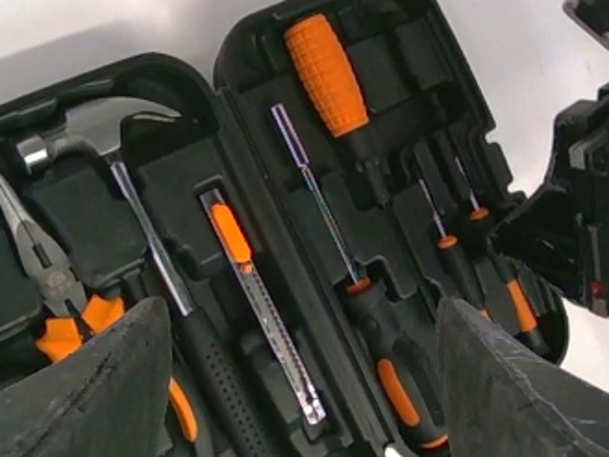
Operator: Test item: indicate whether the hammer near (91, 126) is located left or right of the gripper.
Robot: For the hammer near (91, 126), it's left.
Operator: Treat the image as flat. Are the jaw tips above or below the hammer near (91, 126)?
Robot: The jaw tips appear below the hammer near (91, 126) in the image.
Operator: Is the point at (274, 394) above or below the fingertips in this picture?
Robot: In the picture, the point at (274, 394) is below the fingertips.
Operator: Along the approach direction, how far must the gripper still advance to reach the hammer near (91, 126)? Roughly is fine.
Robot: That'd be 16 cm.
